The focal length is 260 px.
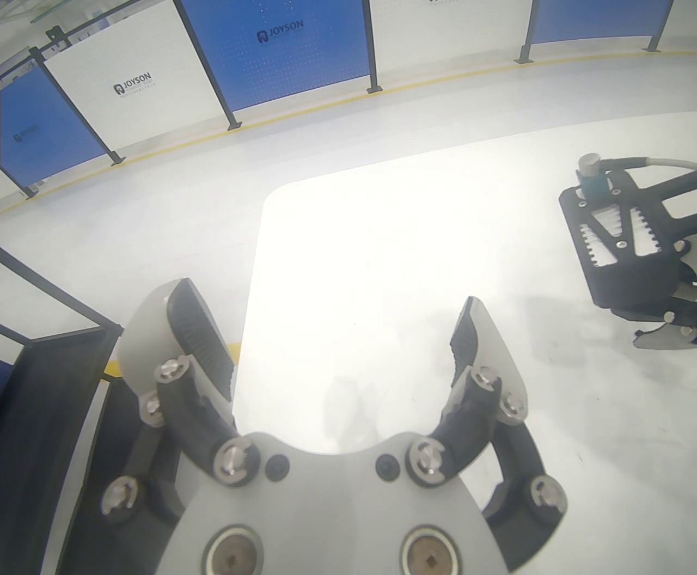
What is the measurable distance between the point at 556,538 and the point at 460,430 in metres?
0.186

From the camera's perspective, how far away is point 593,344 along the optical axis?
0.216m

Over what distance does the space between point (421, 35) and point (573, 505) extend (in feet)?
10.212

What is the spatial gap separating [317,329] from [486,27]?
3.231m

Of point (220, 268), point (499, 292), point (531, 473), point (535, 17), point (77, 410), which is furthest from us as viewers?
point (535, 17)

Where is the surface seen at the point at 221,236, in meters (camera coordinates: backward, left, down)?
(-1.535, 0.693, -0.302)

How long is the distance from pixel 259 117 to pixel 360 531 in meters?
3.149

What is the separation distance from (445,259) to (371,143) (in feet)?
6.079

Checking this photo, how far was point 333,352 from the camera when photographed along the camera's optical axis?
26.4 centimetres

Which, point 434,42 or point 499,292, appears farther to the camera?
point 434,42

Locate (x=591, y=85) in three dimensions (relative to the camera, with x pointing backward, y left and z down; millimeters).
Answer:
(-1840, -2012, -1607)

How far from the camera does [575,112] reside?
5.418 feet

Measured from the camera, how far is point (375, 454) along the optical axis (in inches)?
2.41

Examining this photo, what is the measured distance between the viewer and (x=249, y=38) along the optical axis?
2040 mm

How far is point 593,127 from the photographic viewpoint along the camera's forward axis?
38.7 centimetres

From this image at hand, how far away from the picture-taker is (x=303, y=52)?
2.168 metres

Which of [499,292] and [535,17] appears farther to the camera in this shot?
[535,17]

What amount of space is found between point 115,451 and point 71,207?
2.659 meters

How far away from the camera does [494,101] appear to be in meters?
1.905

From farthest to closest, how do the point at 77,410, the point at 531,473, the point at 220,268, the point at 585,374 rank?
the point at 220,268 → the point at 77,410 → the point at 585,374 → the point at 531,473

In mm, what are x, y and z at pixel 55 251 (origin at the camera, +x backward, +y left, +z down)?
(-1867, 2193, -279)

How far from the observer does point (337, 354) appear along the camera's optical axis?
0.263 meters

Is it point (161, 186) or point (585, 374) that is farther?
point (161, 186)
